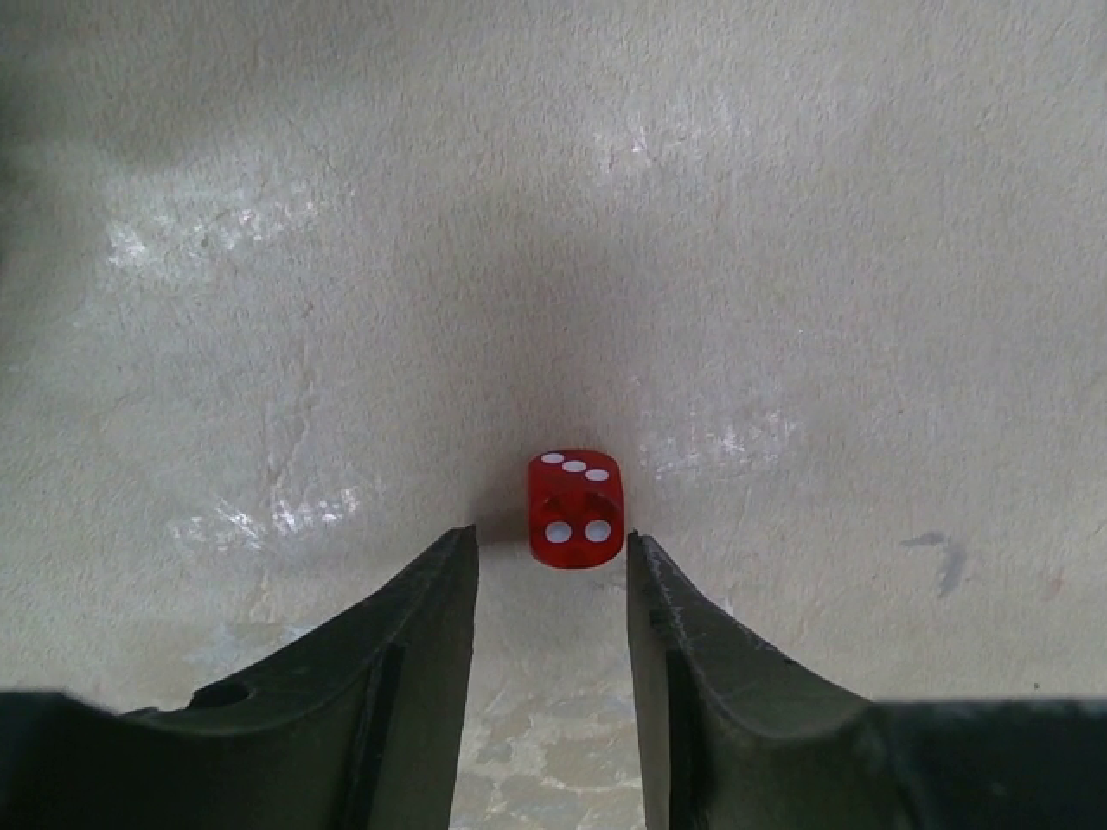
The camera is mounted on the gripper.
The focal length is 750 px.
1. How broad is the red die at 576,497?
Approximately 0.7 in
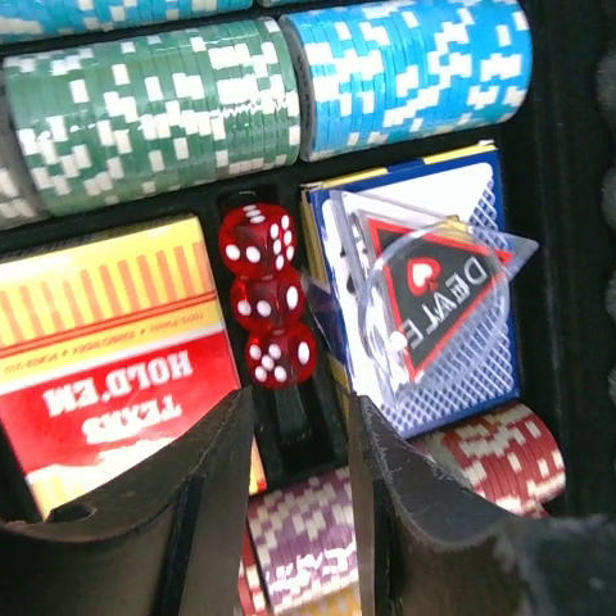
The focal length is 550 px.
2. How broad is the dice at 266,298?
Approximately 0.9 in
